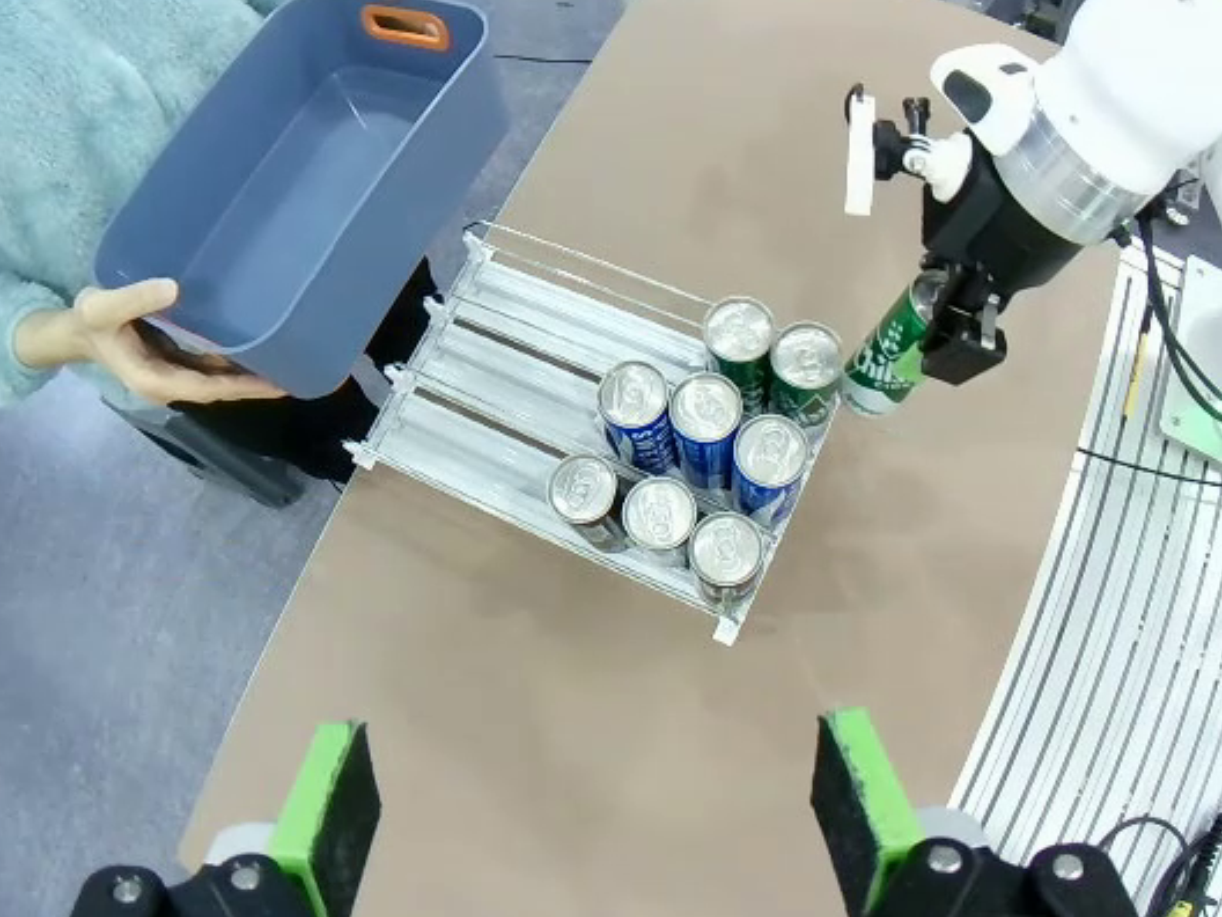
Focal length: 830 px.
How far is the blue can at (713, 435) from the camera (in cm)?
55.8
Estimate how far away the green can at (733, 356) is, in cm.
58.7
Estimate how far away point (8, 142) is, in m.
0.449
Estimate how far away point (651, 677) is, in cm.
66.9
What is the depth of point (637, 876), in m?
0.626
